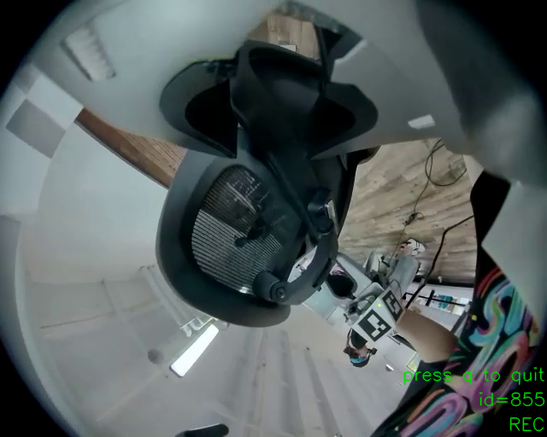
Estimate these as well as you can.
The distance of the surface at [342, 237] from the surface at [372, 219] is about 1.04m.
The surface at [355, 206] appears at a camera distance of 1.43m.
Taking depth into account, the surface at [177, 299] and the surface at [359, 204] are 2.74m apart.
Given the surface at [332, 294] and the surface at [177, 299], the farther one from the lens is the surface at [177, 299].
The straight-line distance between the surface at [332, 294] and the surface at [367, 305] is 0.08m.
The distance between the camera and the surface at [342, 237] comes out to 2.33m.
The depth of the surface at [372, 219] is 1.36m.
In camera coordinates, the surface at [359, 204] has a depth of 1.35m.
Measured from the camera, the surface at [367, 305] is 0.20m away.
